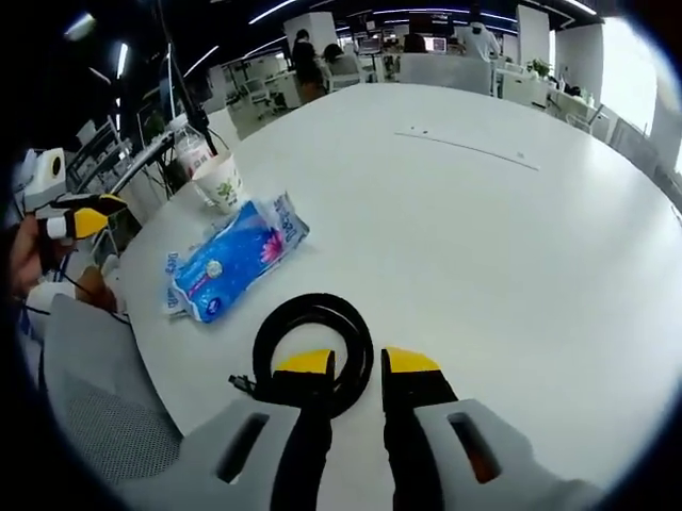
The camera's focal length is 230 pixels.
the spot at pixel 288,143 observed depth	0.458m
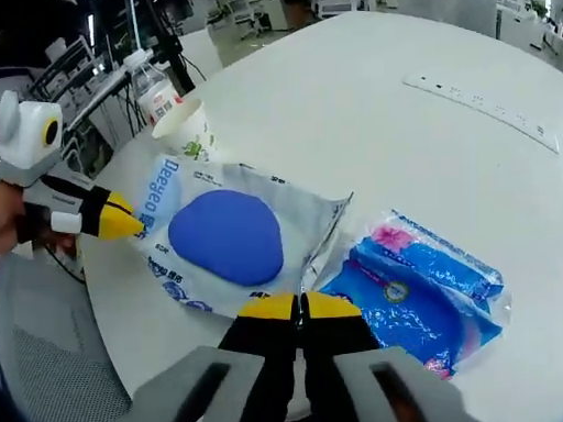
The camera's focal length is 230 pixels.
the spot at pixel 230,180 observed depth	0.214m
